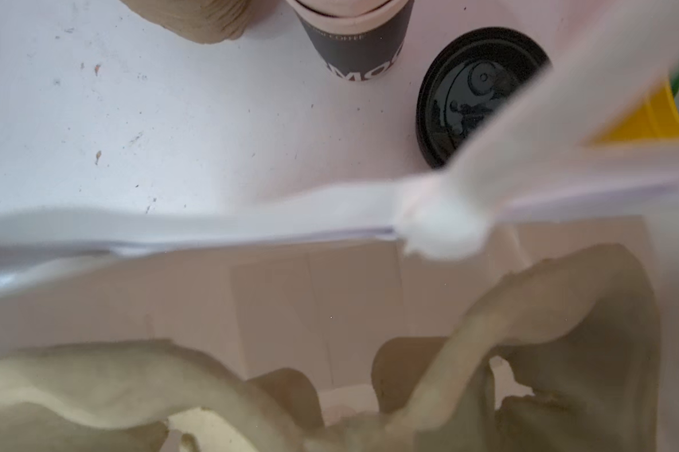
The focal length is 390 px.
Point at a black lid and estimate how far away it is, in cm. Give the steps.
Location: (486, 64)
Endpoints: (417, 133), (518, 32)
Apparent size = sqrt((518 - 417)^2 + (133 - 32)^2) = 143 px
Actual size: about 9.5 cm
Distance from the camera = focal length * actual size / apparent size = 390 * 9.5 / 143 = 25.9 cm
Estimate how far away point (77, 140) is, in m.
0.32
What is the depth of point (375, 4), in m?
0.20
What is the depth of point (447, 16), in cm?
29.5
